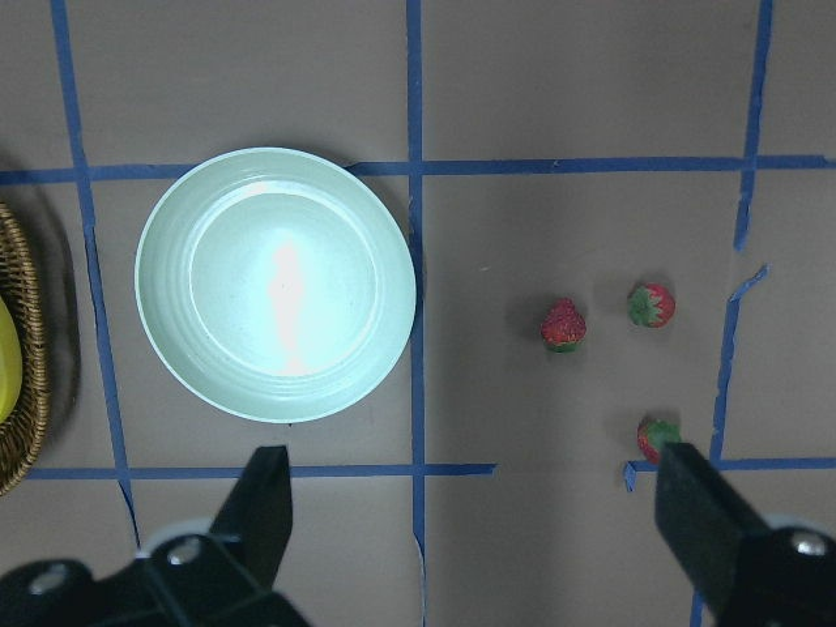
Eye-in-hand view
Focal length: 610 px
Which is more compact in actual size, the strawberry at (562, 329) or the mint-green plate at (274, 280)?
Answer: strawberry
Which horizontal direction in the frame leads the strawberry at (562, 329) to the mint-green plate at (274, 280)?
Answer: left
